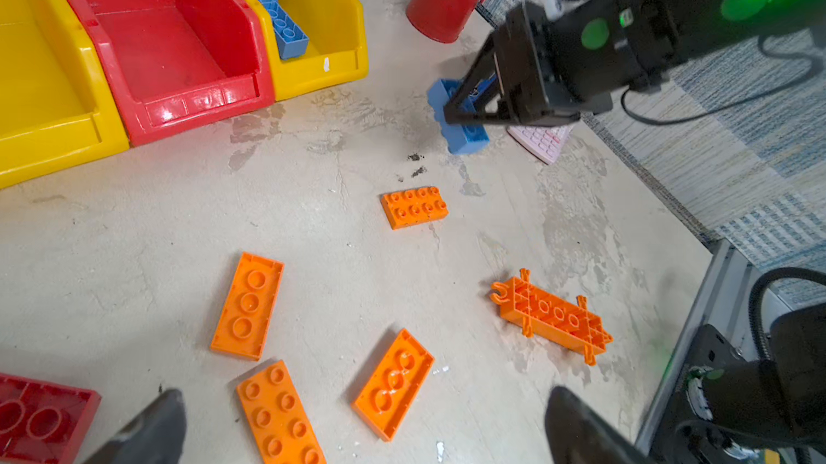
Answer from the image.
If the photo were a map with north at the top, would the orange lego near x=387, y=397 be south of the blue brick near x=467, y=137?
yes
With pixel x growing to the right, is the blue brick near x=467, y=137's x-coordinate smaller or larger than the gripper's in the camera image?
larger
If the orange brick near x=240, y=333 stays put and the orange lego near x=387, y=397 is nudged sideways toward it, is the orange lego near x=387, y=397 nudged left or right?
left
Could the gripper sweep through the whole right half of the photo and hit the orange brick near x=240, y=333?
no
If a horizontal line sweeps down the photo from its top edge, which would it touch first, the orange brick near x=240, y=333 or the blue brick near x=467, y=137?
the blue brick
